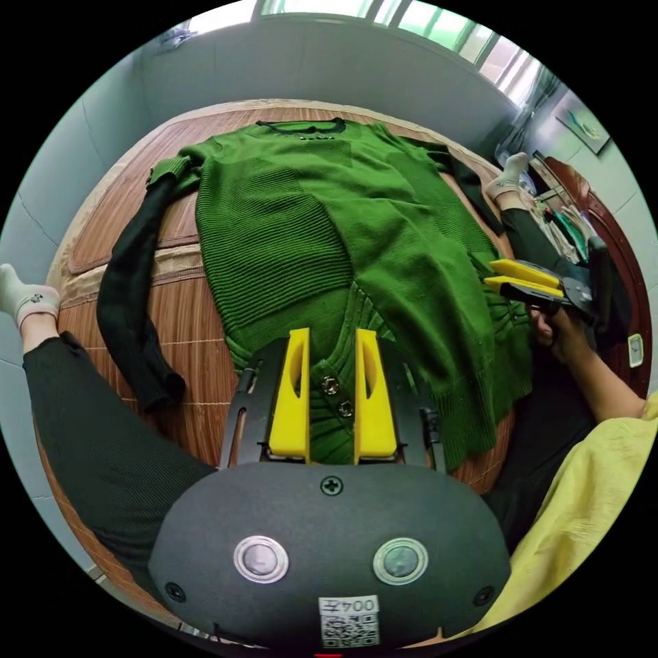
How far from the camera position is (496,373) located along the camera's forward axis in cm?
22.4

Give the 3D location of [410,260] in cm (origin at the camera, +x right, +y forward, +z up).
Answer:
(9.9, 22.2, 9.5)

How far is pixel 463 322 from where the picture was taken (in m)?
0.209

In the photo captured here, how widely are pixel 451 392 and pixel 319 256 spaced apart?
0.223 meters

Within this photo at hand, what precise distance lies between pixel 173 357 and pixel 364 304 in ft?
0.702

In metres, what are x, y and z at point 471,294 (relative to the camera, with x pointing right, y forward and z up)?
(0.199, 0.228, 0.059)

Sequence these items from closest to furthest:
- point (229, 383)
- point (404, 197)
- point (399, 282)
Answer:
1. point (229, 383)
2. point (399, 282)
3. point (404, 197)

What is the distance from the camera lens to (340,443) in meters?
0.163

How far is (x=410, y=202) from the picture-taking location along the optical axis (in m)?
0.273

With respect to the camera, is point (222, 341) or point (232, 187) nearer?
point (222, 341)

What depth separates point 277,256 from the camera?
0.646 feet

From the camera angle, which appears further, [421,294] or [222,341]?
[421,294]

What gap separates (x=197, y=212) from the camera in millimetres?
187

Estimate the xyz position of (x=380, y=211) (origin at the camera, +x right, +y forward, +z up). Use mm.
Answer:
(70, 241, 179)

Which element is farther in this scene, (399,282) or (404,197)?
(404,197)

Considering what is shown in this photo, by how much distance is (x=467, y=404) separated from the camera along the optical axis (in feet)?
0.671

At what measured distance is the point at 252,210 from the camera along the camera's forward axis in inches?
8.28

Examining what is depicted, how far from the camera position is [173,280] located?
17.8 cm

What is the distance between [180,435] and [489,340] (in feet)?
1.333

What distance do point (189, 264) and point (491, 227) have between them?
613 mm

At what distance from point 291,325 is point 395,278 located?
12.9 centimetres

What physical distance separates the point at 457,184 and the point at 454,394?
0.529 m

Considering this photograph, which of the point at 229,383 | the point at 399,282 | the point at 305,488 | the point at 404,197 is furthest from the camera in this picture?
the point at 404,197
